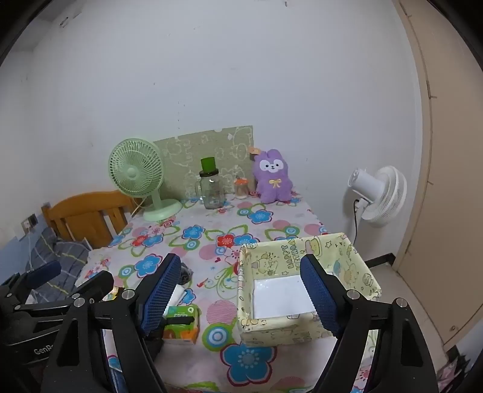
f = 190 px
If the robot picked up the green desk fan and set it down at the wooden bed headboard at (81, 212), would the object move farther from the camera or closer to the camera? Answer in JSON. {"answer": "farther"}
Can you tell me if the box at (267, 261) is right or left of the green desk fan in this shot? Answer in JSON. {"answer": "right"}
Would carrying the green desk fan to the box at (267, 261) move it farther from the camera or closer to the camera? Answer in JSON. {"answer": "closer"}
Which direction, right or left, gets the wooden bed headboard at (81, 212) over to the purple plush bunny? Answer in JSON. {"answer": "right"}
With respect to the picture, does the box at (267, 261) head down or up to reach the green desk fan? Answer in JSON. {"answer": "up"}
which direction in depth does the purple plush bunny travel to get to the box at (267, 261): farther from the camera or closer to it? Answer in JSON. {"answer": "closer"}
